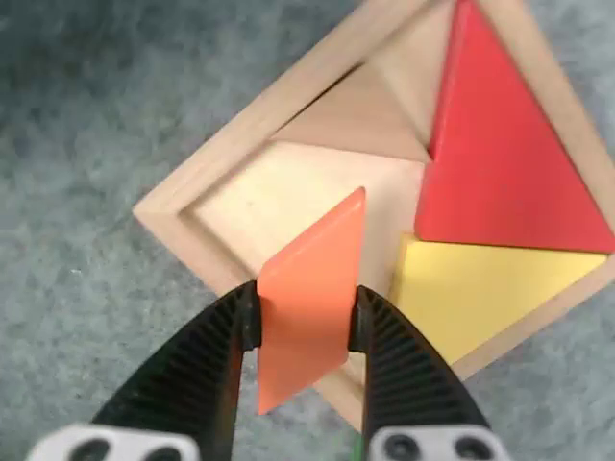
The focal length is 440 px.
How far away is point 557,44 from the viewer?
12.6 cm

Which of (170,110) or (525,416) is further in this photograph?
(525,416)

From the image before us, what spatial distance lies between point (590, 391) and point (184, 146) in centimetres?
17.7

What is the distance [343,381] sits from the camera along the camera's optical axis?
0.155m

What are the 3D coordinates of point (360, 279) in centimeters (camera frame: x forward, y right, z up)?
(14.4, 1.9, -1.8)

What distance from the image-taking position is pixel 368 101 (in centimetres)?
12.6

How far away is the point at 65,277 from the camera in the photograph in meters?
0.138

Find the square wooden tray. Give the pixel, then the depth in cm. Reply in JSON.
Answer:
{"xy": [260, 125], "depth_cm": 12.5}

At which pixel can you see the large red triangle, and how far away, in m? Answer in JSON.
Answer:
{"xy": [500, 163], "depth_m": 0.131}

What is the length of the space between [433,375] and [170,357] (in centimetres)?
5.4

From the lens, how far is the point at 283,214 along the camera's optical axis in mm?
137

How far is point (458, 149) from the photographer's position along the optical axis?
0.423ft

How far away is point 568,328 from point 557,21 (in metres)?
0.105

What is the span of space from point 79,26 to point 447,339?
146 millimetres

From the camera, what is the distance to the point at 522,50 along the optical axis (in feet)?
0.397

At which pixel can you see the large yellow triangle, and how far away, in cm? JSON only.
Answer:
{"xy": [472, 289], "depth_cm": 14.4}

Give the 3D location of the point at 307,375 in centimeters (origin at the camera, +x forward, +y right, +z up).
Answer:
(13.1, 0.1, -4.5)

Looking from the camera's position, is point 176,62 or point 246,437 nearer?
point 176,62

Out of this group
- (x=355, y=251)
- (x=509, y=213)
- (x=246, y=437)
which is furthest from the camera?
(x=246, y=437)

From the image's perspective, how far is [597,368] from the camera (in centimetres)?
16.7
